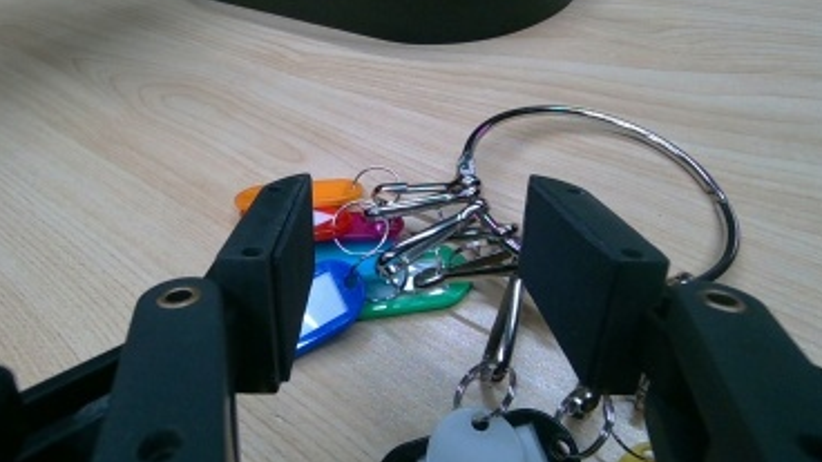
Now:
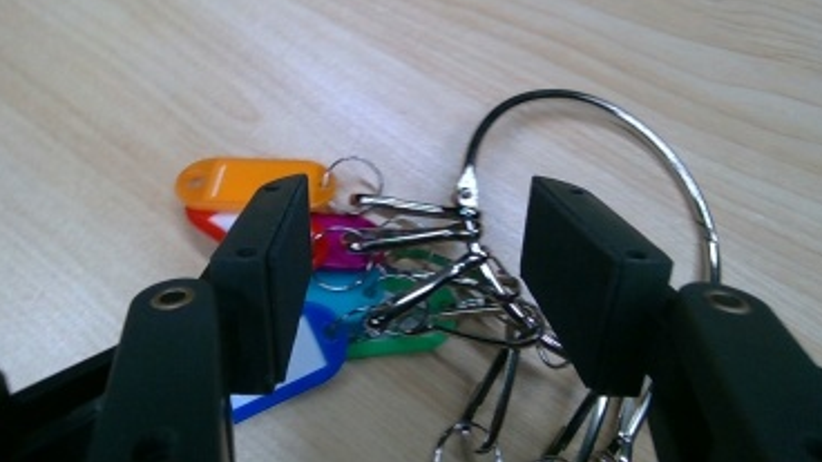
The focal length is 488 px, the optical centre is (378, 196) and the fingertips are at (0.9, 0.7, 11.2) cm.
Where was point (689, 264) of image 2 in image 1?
[706, 226]
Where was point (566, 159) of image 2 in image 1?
[566, 159]
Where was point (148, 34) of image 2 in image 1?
[228, 119]
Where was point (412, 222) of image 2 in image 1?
[421, 197]
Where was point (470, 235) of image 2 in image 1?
[471, 194]
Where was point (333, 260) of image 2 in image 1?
[353, 231]
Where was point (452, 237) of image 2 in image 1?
[455, 199]
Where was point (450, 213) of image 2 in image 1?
[453, 187]
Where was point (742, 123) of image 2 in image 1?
[738, 119]
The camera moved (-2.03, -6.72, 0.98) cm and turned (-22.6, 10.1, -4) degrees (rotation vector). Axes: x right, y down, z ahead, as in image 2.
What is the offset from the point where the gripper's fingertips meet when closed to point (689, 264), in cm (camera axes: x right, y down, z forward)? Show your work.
In image 1: (706, 226)
Lens distortion: small
Corrected for the turn = (706, 226) rotated by (22.6, -10.1, 4) degrees = (608, 53)
Disparity in y = 53 - 264 = -211 px
Pixels from centre = 53 - 196 = -143 px
Depth = (focal length · move down - pixels from centre · move ahead) / disparity = (488 · (-6.72) - (-143) · 0.98) / (-211) = (-3279.36 - (-140.14)) / (-211) = -3139.22 / (-211) = 14.9 cm
Right of the camera = (x - centre x) · depth / focal length = (689 - 378) · 14.9 / 488 = 9.5 cm
Down from the camera = (y - centre y) · depth / focal length = (264 - 196) · 14.9 / 488 = 2.1 cm
From the fingertips = (right, down, depth) - fingertips = (9.5, 2.1, 14.9) - (0.9, 0.7, 11.2) = (8.6, 1.4, 3.7) cm
Would closing now pinch that exact spot? no
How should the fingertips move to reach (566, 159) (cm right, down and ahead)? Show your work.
In image 1: (566, 159)
Lens distortion: small
Corrected for the turn = (566, 159) rotated by (22.6, -10.1, 4) degrees = (496, -32)
Disparity in y = -32 - 159 = -191 px
Pixels from centre = -32 - 196 = -228 px
Depth = (focal length · move down - pixels from centre · move ahead) / disparity = (488 · (-6.72) - (-228) · 0.98) / (-191) = (-3279.36 - (-223.44)) / (-191) = -3055.92 / (-191) = 16.0 cm
Right of the camera = (x - centre x) · depth / focal length = (566 - 378) · 16.0 / 488 = 6.2 cm
Down from the camera = (y - centre y) · depth / focal length = (159 - 196) · 16.0 / 488 = -1.2 cm
From the fingertips = (right, down, depth) - fingertips = (6.2, -1.2, 16.0) - (0.9, 0.7, 11.2) = (5.3, -1.9, 4.8) cm
Would closing now pinch that exact spot? no
